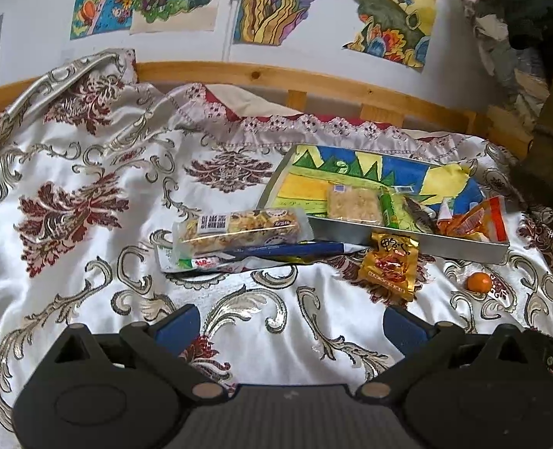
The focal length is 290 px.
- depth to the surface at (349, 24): 60.1 centimeters
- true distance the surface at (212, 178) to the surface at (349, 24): 54.9 centimeters
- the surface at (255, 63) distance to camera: 66.6 centimeters
